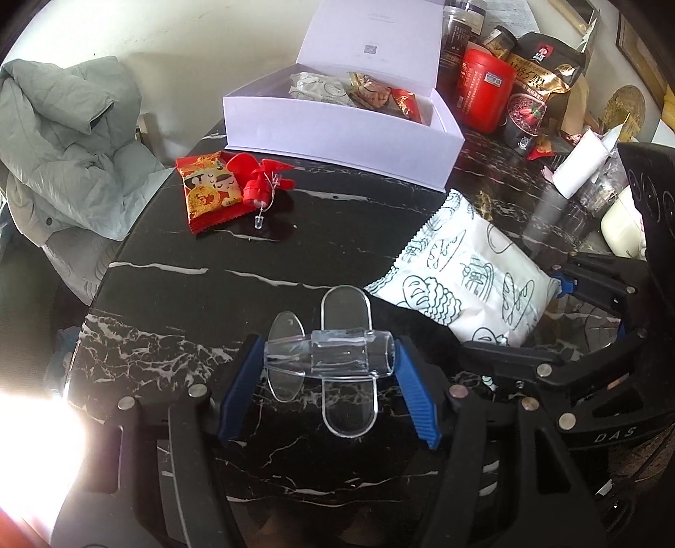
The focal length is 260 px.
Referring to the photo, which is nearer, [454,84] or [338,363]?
[338,363]

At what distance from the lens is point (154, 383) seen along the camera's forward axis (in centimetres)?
10.5

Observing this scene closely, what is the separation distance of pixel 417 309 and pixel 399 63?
0.388 m

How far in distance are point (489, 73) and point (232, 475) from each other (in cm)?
55.5

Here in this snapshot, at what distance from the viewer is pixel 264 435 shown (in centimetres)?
10.0

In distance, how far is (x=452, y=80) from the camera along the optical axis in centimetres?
34.2

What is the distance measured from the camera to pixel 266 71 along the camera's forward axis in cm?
49.1

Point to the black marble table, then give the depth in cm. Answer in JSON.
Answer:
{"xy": [203, 337], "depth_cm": 12.4}

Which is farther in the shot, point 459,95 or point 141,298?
point 459,95

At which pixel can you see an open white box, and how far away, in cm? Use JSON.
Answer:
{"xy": [338, 127], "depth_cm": 19.7}

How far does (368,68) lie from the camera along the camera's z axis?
0.307 metres

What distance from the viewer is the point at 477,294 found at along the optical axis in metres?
0.111

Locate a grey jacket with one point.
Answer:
(63,148)

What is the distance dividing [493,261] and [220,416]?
13.5 centimetres

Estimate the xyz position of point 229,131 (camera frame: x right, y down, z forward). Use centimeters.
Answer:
(-10.0, -13.8, 21.8)

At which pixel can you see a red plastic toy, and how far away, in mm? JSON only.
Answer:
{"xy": [257, 181], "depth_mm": 165}

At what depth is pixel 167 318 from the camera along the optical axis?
127 mm

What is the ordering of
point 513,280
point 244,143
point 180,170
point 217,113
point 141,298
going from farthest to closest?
point 217,113, point 244,143, point 180,170, point 141,298, point 513,280

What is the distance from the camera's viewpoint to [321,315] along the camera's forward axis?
14.0cm

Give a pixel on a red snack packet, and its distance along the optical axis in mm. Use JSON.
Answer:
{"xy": [207, 190], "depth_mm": 164}

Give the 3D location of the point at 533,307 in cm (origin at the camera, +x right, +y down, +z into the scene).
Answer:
(10.5, 1.9, 10.3)

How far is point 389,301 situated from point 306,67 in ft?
1.286

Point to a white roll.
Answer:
[578,165]
